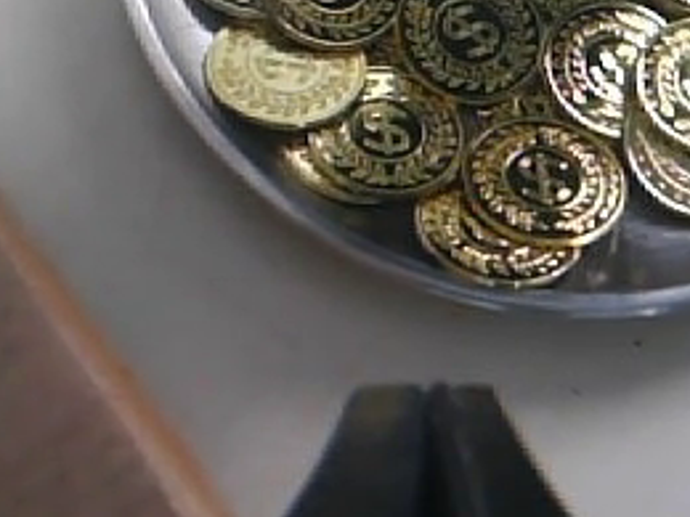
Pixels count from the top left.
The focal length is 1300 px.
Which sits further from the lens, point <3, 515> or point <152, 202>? Point <152, 202>.
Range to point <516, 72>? Approx. 27.7 cm.
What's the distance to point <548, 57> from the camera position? Approx. 27.8 cm.
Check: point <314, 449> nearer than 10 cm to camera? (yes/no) No.
